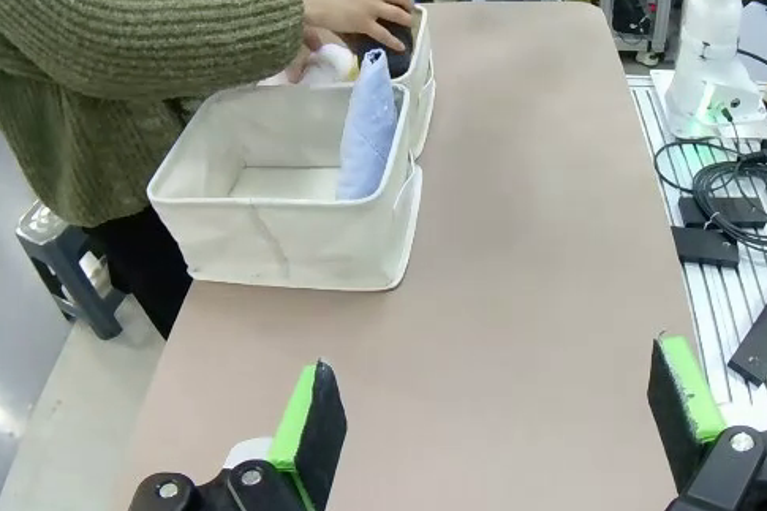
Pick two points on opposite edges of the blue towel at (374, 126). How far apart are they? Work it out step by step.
Physical span ≈ 5.8 cm
Edge pixels: (345, 121), (394, 131)
Span in the image = √((394 − 345)² + (131 − 121)²) = 50 px
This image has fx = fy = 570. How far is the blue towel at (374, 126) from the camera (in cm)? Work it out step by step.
Depth = focal length × physical span / span in the image = 570 × 5.8 / 50 = 66.1 cm
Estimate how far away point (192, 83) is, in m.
0.550
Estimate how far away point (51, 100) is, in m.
0.612
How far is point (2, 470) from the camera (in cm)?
129.1
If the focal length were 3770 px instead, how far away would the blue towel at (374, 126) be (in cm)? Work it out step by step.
Depth = focal length × physical span / span in the image = 3770 × 5.8 / 50 = 437.3 cm
